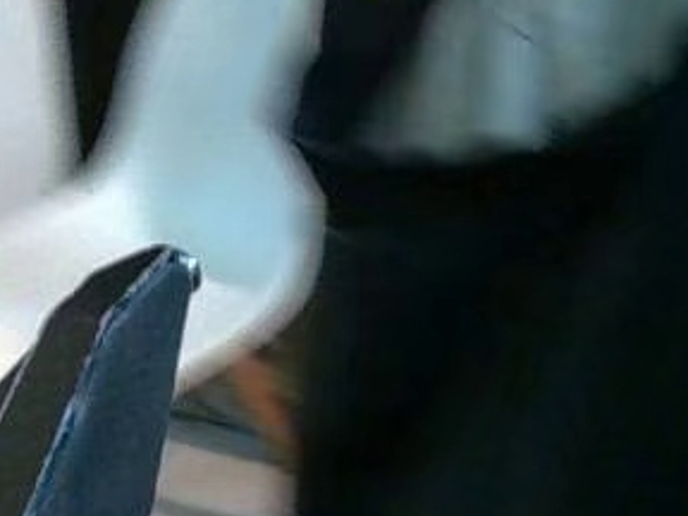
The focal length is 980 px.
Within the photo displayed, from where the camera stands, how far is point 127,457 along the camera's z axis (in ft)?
0.297

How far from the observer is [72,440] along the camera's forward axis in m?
0.078

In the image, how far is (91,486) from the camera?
81mm

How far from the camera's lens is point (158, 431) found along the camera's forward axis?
104 millimetres

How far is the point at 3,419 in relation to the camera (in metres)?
0.082

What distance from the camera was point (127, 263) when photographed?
0.341 ft

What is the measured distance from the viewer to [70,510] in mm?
77

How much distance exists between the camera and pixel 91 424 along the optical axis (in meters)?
0.081
